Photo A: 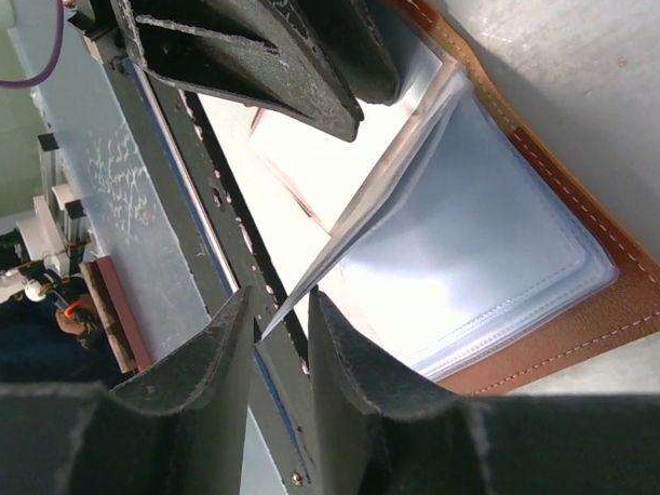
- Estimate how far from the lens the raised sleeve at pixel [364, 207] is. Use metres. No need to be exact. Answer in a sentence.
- The distance from the camera to the raised sleeve at pixel [364, 207] is 0.18 m.
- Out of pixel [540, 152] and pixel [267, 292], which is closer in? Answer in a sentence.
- In the depth comparison of pixel [540, 152] and pixel [267, 292], the closer one is pixel [540, 152].
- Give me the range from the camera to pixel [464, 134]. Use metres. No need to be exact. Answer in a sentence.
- The depth of pixel [464, 134] is 0.14 m.
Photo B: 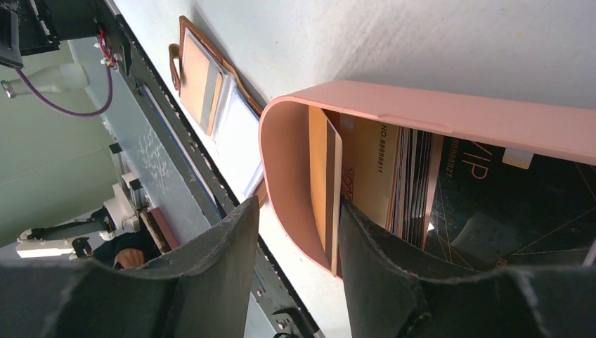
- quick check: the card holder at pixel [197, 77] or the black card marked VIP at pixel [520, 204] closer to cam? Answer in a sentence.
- From the camera's viewpoint, the closer of the card holder at pixel [197, 77] and the black card marked VIP at pixel [520, 204] is the black card marked VIP.
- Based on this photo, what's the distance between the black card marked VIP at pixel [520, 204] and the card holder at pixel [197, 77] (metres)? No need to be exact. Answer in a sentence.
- The black card marked VIP at pixel [520, 204] and the card holder at pixel [197, 77] sit about 0.26 m from each other.
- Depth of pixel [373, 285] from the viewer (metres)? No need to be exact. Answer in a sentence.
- The distance between the camera and pixel [373, 285] comes out to 0.08 m.
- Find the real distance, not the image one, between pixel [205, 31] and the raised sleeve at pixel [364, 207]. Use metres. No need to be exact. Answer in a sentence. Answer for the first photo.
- The straight-line distance between pixel [205, 31] and the raised sleeve at pixel [364, 207] is 0.08 m.
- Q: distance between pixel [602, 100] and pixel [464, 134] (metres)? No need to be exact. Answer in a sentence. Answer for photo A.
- The 3D distance between pixel [602, 100] and pixel [464, 134] comes to 0.04 m.
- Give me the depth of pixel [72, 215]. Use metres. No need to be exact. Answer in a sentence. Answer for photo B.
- The camera depth at pixel [72, 215] is 1.83 m.
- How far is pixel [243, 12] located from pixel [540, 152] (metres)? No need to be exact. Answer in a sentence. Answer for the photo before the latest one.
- The distance separating pixel [243, 12] and pixel [540, 152] is roughly 0.09 m.
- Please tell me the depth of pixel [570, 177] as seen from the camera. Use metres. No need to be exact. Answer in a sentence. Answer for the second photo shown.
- The image puts pixel [570, 177] at a depth of 0.10 m.
